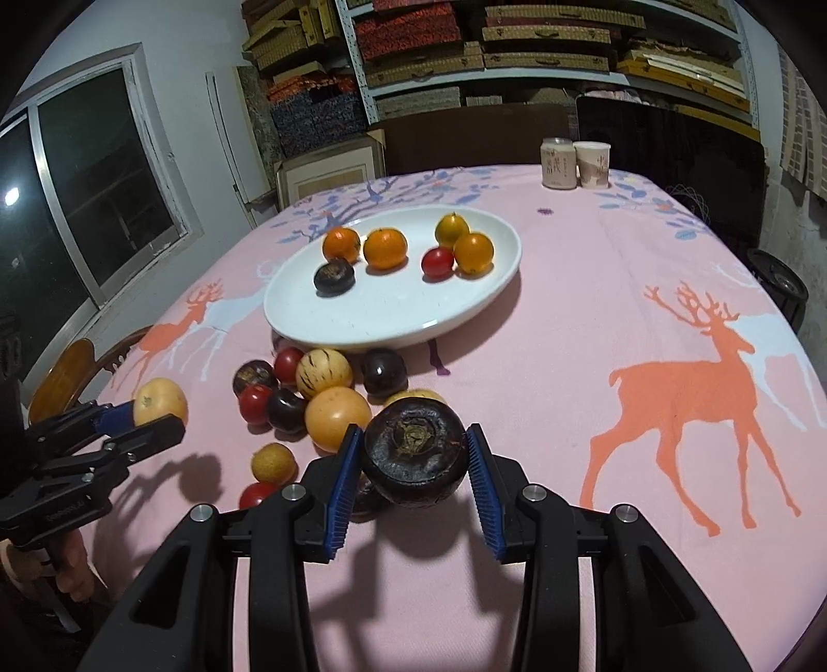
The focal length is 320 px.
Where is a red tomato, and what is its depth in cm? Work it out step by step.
Position in the image: (438, 262)
Opposite edges: (421, 262), (453, 262)
Size in pixels = 453 - 421 = 32 px
True size ~ 3.0 cm
Distance = focal length * true size / size in pixels = 320 * 3.0 / 32 = 30.0 cm
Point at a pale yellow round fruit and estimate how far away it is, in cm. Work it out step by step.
Position in the image: (323, 369)
Opposite edges: (296, 379), (348, 362)
Size in pixels = sqrt((348 - 296)**2 + (379 - 362)**2) = 55 px
True size ~ 3.7 cm
Distance = focal length * true size / size in pixels = 320 * 3.7 / 55 = 21.5 cm
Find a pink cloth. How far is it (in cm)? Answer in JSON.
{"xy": [414, 593], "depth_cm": 12.0}
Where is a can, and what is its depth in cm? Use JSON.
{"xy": [558, 157], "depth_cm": 42.9}
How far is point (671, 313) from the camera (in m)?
0.211
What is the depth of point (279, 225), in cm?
58.5
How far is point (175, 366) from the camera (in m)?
0.297
